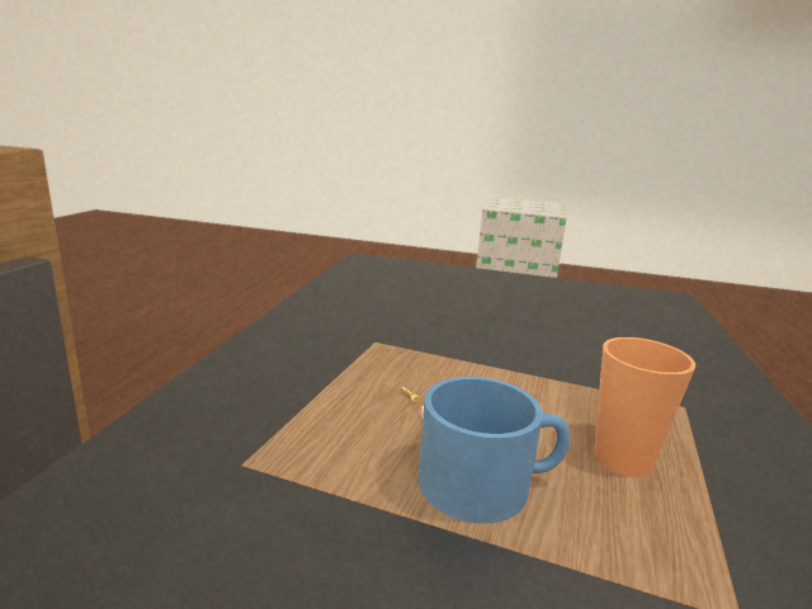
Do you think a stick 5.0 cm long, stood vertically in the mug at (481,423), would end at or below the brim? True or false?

true

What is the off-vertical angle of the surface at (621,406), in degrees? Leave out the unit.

6

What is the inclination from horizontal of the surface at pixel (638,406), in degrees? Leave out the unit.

84

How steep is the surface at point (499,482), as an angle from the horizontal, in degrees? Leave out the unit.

89

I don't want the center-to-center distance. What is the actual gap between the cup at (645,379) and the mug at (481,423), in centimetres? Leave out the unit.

4.7

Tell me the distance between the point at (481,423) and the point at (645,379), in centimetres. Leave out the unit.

13.2

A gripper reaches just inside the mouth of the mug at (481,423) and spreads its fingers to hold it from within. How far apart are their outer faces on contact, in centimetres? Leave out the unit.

7.7

